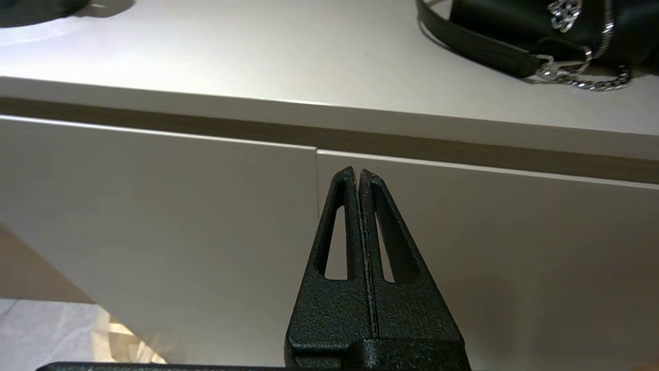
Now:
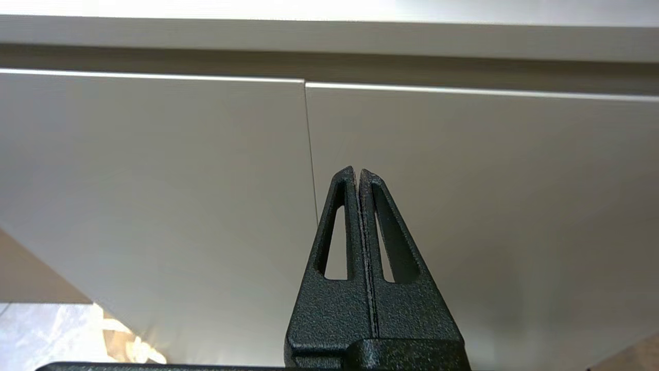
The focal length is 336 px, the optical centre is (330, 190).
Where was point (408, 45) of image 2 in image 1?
[411, 129]
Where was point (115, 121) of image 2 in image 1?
[140, 168]
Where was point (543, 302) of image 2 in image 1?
[529, 337]
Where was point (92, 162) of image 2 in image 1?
[115, 198]
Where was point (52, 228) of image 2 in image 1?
[71, 247]
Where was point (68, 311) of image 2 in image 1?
[74, 310]
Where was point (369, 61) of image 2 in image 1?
[376, 138]
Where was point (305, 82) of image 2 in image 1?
[316, 149]
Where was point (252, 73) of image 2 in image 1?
[269, 139]
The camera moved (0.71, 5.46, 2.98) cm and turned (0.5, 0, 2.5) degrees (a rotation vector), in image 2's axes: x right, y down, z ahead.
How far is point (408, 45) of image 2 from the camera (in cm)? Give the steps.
Same point in image 1: (411, 129)
Lens distortion: small
Corrected for the turn = (411, 129) rotated by (-0.5, 0, -2.5) degrees = (408, 129)
Parallax in y = 129 − 45 = 84 px
Pixels from centre = 129 − 190 = -61 px
Depth = (focal length × move down − pixels from centre × move ahead) ÷ parallax = (336 × 5.46 − (-61) × 2.98) ÷ 84 = (1834.56 − (-181.78)) ÷ 84 = 2016.34 ÷ 84 = 24.0 cm
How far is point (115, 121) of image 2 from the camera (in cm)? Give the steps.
Same point in image 1: (140, 168)
Lens distortion: small
Corrected for the turn = (140, 168) rotated by (-0.5, 0, -2.5) degrees = (139, 179)
Parallax in y = 179 − 121 = 58 px
Pixels from centre = 179 − 190 = -11 px
Depth = (focal length × move down − pixels from centre × move ahead) ÷ parallax = (336 × 5.46 − (-11) × 2.98) ÷ 58 = (1834.56 − (-32.78)) ÷ 58 = 1867.34 ÷ 58 = 32.2 cm
